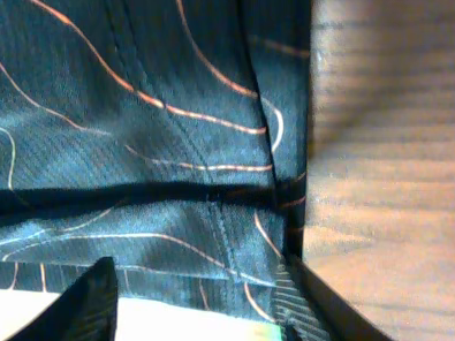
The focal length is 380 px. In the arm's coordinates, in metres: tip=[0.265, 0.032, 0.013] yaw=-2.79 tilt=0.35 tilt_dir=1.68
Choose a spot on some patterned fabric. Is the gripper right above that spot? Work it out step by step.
Patterned fabric: pixel (68, 78)
Going straight down, the gripper lands at: (199, 229)
Error right in the picture ≈ -0.033 m
Error up in the picture ≈ 0.042 m
Picture right, in the arm's axes = (cos(yaw), sin(yaw)) = (cos(-2.79), sin(-2.79)) = (-0.939, -0.344)
Picture up, in the arm's axes = (-sin(yaw), cos(yaw)) = (0.344, -0.939)
Move = error right × picture right + error up × picture up = -0.033 × (-0.939, -0.344) + 0.042 × (0.344, -0.939) = (0.045, -0.028) m
New position = tip + move = (0.265, 0.032) + (0.045, -0.028) = (0.310, 0.004) m
Length of the move = √(0.045² + (-0.028)²) = 0.053 m
Lined up (within 0.02 m)? 0.053 ≥ 0.02, so no
